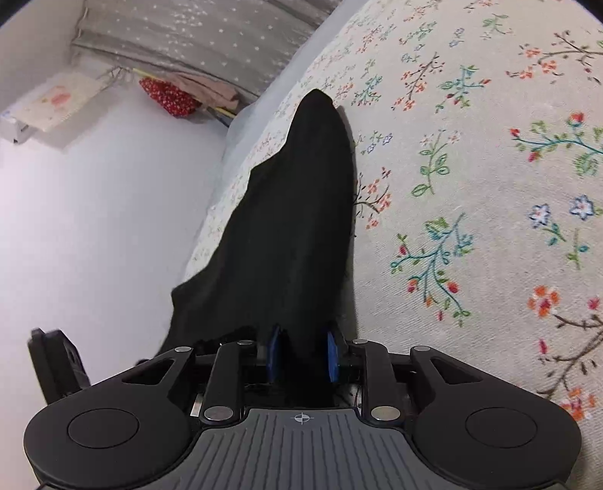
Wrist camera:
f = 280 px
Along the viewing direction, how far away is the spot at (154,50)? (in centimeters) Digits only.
176.6

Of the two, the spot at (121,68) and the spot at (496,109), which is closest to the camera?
spot at (496,109)

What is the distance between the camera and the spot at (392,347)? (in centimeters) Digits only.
12.7

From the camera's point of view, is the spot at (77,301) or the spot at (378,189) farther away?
spot at (77,301)

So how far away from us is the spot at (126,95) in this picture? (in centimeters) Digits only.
187.8

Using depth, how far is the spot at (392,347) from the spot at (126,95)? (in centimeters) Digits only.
270.6

